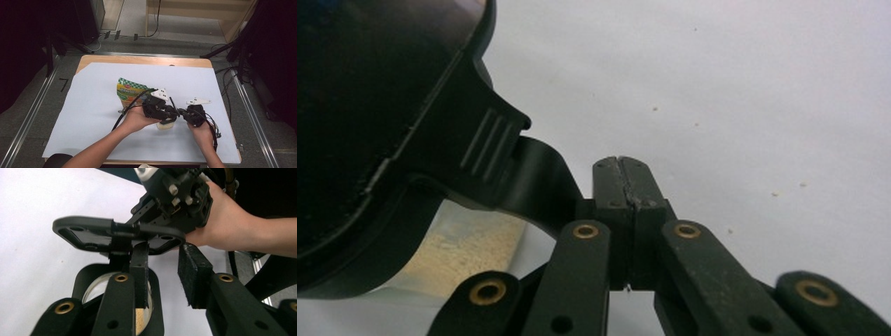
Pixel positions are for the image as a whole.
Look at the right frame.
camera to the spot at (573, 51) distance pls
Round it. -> It's about 0.19m away.
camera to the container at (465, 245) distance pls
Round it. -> It's about 0.14m away.
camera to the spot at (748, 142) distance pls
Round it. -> It's about 0.15m away.
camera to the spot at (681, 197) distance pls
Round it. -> It's about 0.14m away.
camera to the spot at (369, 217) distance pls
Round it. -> It's about 0.06m away.
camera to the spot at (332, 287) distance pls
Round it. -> It's about 0.06m away.
